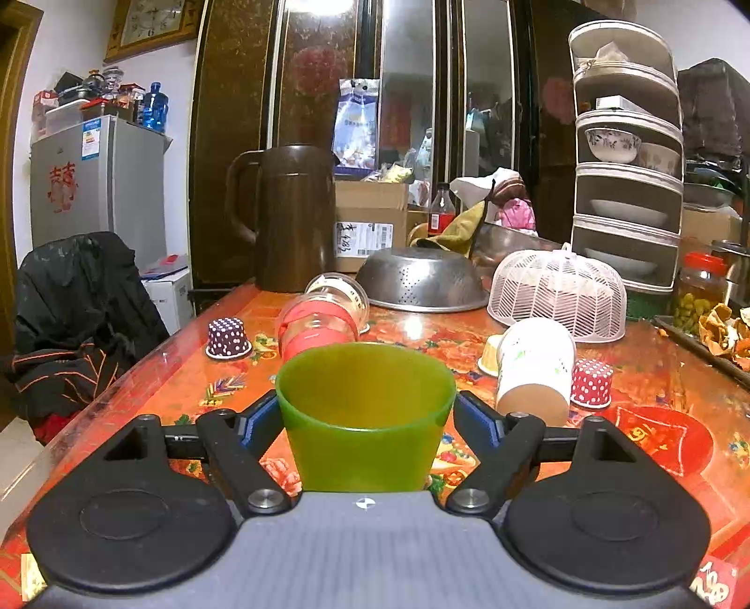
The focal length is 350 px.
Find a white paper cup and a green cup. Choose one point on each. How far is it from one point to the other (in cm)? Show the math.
White paper cup: pixel (537, 347), depth ~ 23.1 cm
Green cup: pixel (365, 411), depth ~ 15.9 cm
Gap in the image plane ~ 12.5 cm
Depth gap = 23.1 - 15.9 = 7.2 cm
Distance = sqrt(gap in the image plane**2 + depth gap**2) = sqrt(12.5**2 + 7.2**2) = 14.4 cm
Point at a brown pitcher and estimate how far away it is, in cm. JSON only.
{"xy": [295, 193], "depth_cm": 55.5}
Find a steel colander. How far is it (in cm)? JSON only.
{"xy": [420, 280], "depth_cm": 52.4}
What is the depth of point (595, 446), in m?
0.07
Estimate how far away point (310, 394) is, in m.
0.14
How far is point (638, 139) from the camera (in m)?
0.41
